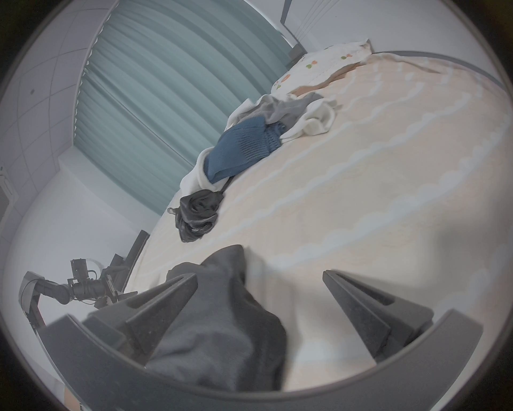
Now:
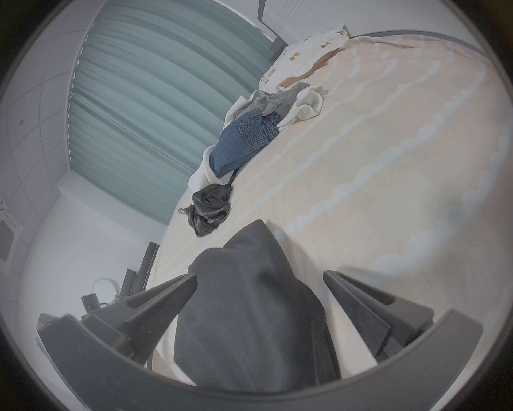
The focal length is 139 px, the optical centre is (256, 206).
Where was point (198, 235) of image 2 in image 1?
[182, 240]
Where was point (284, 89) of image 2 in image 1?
[295, 97]
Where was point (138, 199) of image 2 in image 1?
[135, 185]
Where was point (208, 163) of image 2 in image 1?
[202, 167]
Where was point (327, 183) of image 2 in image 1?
[323, 222]
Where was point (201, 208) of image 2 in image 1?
[187, 214]
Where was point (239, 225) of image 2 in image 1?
[222, 243]
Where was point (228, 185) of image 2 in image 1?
[220, 193]
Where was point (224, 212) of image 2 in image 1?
[210, 223]
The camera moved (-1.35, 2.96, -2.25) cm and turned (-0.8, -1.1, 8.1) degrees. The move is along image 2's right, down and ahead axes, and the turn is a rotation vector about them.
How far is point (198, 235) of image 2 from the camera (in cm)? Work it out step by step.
Match in image 1: (182, 240)
Lens distortion: too large to triangulate
Depth by eye ≈ 36.0 cm
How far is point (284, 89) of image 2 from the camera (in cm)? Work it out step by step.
Match in image 1: (295, 97)
Lens distortion: too large to triangulate
Depth by eye ≈ 34.4 cm
